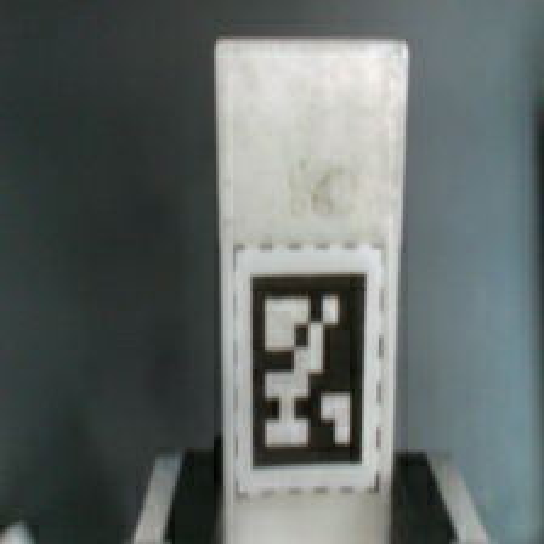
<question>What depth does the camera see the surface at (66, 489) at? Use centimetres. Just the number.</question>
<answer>16.2</answer>
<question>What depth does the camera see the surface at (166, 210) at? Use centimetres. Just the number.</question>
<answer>15.3</answer>
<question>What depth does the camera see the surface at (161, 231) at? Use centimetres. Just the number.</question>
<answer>15.4</answer>
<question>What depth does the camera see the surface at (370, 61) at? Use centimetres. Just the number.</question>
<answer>9.8</answer>
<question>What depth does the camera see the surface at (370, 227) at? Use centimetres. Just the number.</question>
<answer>10.2</answer>
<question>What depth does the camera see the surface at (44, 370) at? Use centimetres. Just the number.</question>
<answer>15.5</answer>
